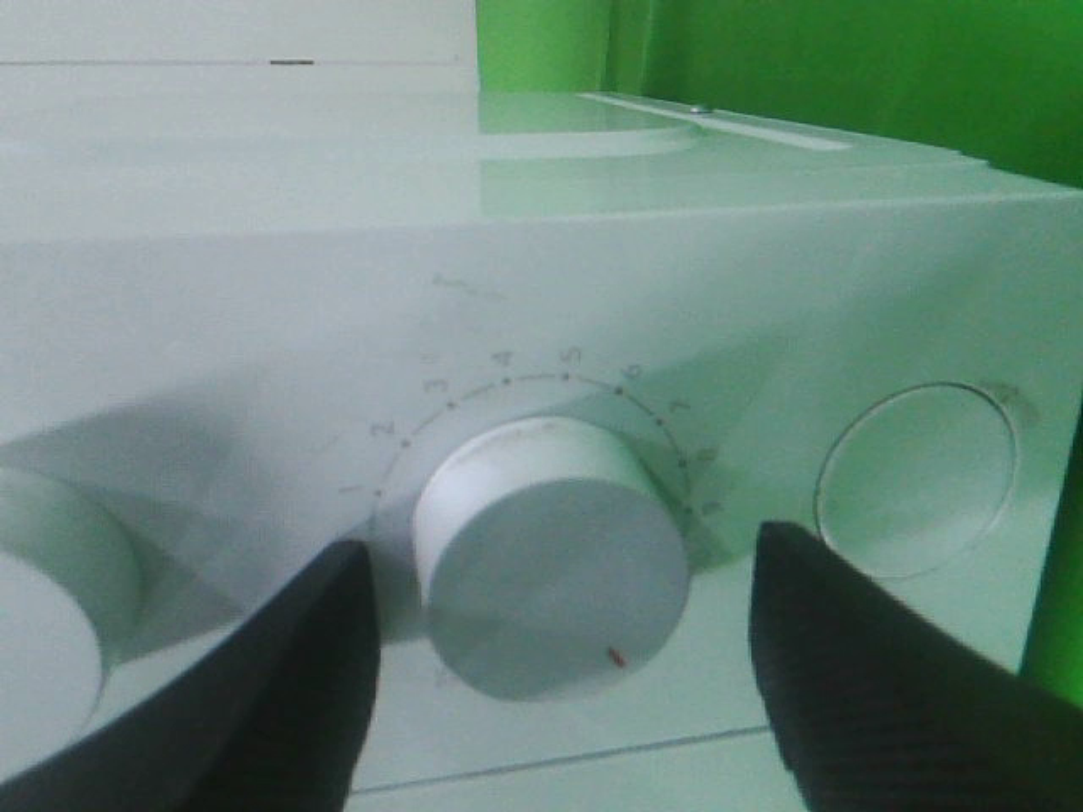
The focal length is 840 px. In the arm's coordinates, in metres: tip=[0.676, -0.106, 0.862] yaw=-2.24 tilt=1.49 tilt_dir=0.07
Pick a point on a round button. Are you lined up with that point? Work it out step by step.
Round button: at (919, 479)
Going straight down, the gripper lands at: (543, 595)
Gap right in the picture ~ 0.003 m
Gap up in the picture ~ 0.019 m
Picture right, in the arm's axes = (cos(yaw), sin(yaw)) = (cos(-2.24), sin(-2.24)) = (-0.620, -0.784)
Picture up, in the arm's axes = (-sin(yaw), cos(yaw)) = (0.784, -0.620)
Move = gap right * picture right + gap up * picture up = 0.003 * (-0.620, -0.784) + 0.019 * (0.784, -0.620) = (0.013, -0.014) m
Goal = tip + move = (0.676, -0.106) + (0.013, -0.014) = (0.689, -0.120) m
Length of the move = sqrt(0.013**2 + (-0.014)**2) = 0.019 m
Lined up (within 0.02 m)? 0.019 < 0.02, so yes
